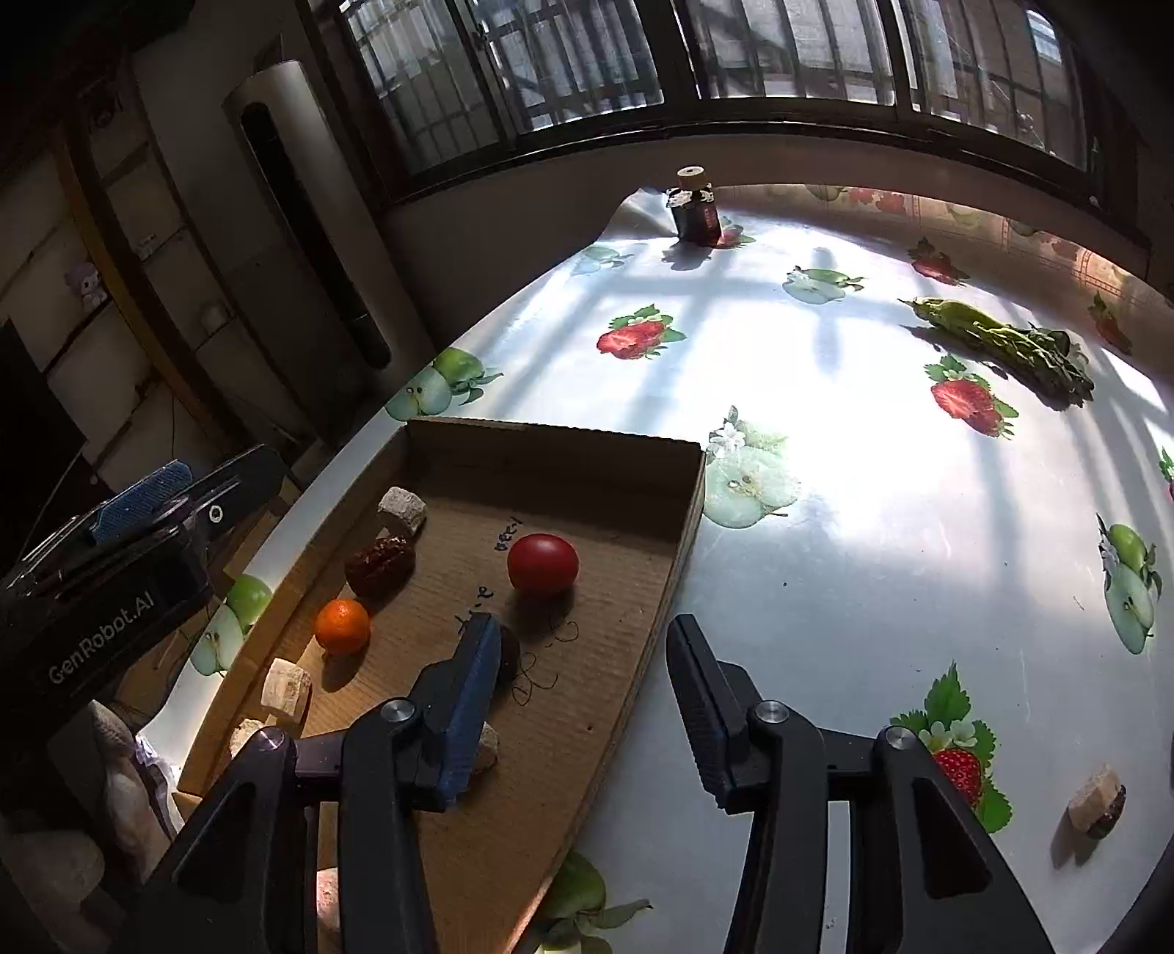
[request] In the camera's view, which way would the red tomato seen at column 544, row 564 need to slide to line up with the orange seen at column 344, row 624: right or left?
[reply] left
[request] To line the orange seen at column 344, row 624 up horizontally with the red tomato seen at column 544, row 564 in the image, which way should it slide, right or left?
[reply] right
